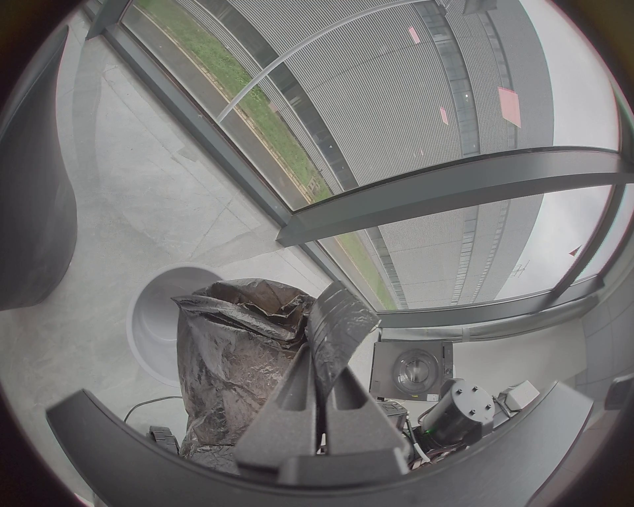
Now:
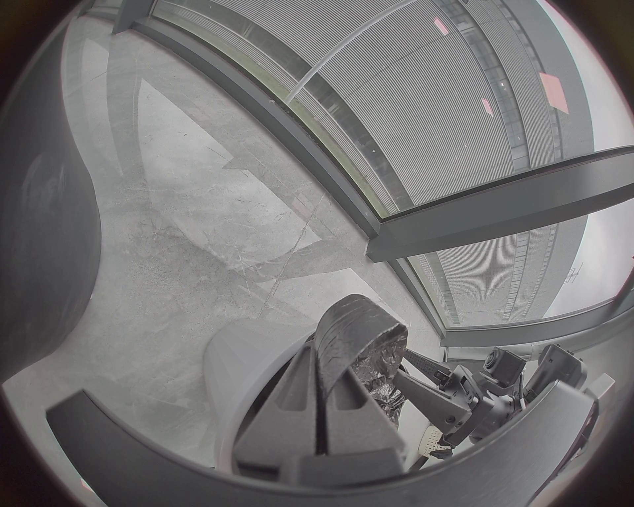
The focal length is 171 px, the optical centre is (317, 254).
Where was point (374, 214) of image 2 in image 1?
[285, 207]
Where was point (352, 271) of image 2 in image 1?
[260, 252]
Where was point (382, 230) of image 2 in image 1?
[292, 221]
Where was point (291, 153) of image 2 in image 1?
[213, 158]
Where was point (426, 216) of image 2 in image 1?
[322, 209]
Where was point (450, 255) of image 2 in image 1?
[356, 243]
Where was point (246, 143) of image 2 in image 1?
[176, 153]
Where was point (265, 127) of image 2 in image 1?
[193, 138]
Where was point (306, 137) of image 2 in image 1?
[226, 145]
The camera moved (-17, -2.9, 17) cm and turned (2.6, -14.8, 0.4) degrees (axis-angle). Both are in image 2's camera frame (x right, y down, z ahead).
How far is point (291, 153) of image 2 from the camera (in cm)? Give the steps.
Match in image 1: (213, 158)
Lens distortion: too large to triangulate
Depth by eye: about 48.1 cm
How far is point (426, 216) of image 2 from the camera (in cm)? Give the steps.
Match in image 1: (322, 209)
Lens distortion: too large to triangulate
Depth by eye: about 51.6 cm
